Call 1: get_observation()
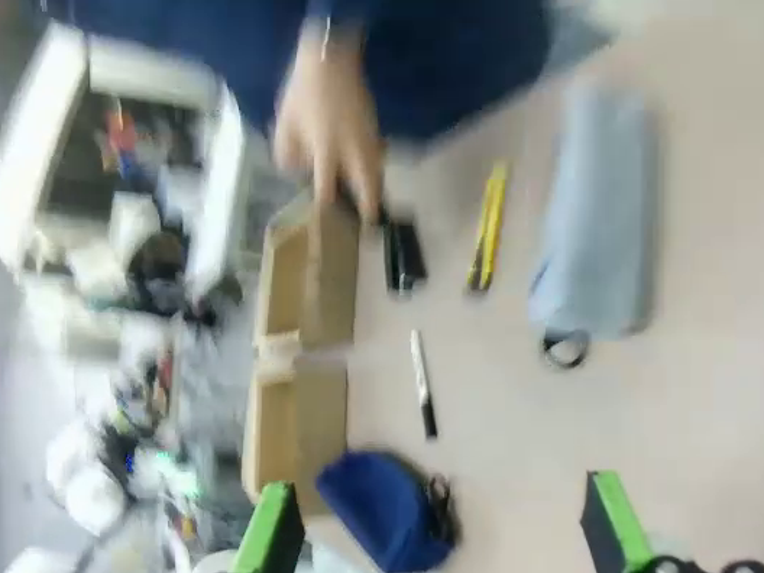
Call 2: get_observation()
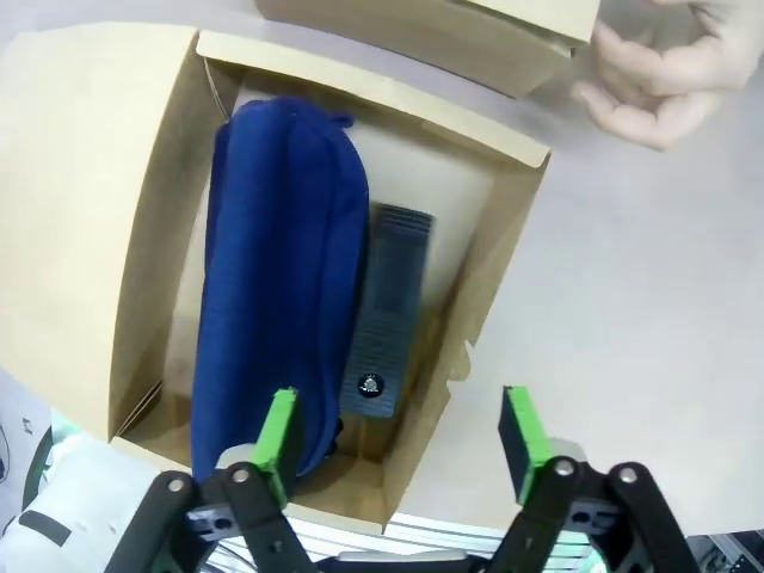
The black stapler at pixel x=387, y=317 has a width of 3.5 centimeters.
